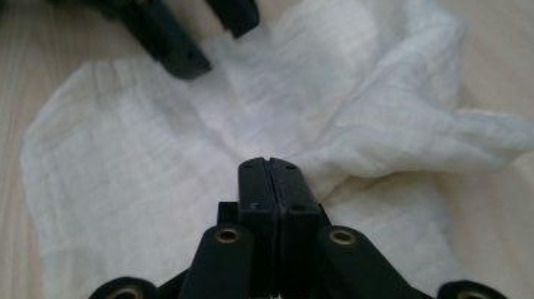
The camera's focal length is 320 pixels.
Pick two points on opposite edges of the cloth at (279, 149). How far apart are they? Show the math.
True size ≈ 20.8 cm
Edge pixels: (22, 178), (527, 123)
Apparent size = √((527 - 22)² + (178 - 123)²) = 508 px
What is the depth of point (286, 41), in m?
0.19
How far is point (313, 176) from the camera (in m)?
0.12
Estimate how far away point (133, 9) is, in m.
0.14
